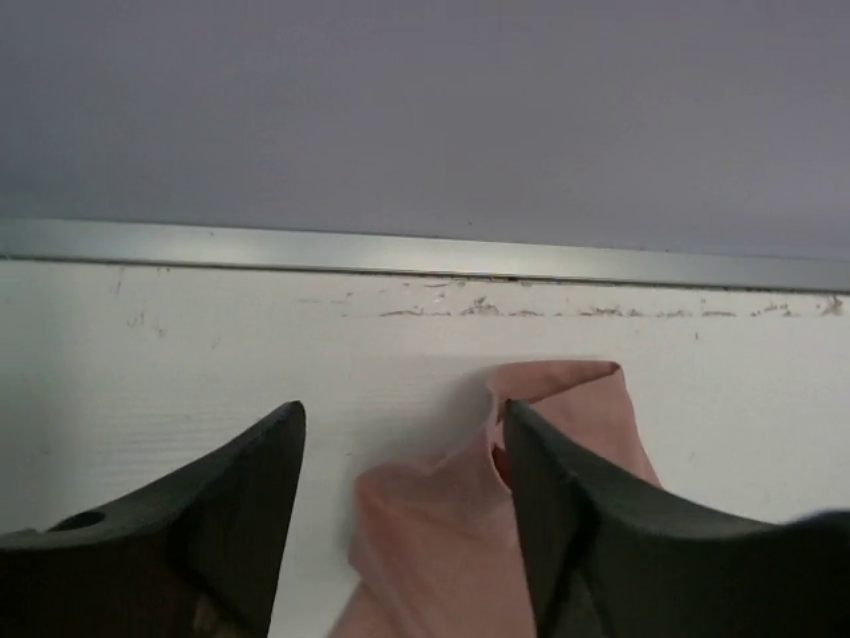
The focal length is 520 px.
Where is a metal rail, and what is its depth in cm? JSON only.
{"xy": [400, 251], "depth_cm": 27.4}
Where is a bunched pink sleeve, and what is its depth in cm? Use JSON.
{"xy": [438, 532], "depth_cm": 24.5}
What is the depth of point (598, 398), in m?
0.27
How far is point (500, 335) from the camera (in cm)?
27.3
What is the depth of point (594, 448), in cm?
26.3
